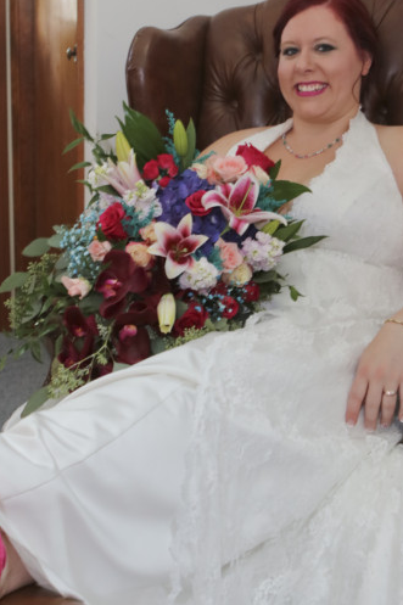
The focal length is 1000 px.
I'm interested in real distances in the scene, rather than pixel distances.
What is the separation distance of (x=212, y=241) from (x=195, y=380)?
0.31 metres

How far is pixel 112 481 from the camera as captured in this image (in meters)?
1.44

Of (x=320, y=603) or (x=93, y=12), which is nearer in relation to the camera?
(x=320, y=603)

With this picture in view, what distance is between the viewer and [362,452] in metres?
1.61

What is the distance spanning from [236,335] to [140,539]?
0.37 metres

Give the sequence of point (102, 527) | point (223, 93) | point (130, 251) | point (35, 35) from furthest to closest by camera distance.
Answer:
point (35, 35) → point (223, 93) → point (130, 251) → point (102, 527)

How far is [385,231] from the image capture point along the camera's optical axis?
1994mm

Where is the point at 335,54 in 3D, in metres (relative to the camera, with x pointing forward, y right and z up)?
(2.13, 0.29, 0.53)

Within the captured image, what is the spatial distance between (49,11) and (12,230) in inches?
34.6

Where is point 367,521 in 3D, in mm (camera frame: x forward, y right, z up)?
(1528, 252, -334)

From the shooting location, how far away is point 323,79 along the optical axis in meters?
2.13

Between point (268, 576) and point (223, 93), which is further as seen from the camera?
point (223, 93)

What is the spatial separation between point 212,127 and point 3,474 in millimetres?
1306

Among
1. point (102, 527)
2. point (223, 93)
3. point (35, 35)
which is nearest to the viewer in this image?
point (102, 527)

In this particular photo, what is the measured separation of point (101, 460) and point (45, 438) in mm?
86

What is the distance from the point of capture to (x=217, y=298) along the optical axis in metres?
1.76

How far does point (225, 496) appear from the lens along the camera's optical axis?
1.52 m

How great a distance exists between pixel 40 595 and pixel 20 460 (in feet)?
0.60

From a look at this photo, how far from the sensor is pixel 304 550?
154 cm

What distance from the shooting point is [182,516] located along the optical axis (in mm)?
1500

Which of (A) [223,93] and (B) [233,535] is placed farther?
(A) [223,93]

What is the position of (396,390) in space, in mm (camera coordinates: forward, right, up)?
(1639, 319, -143)

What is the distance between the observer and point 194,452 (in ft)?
4.94
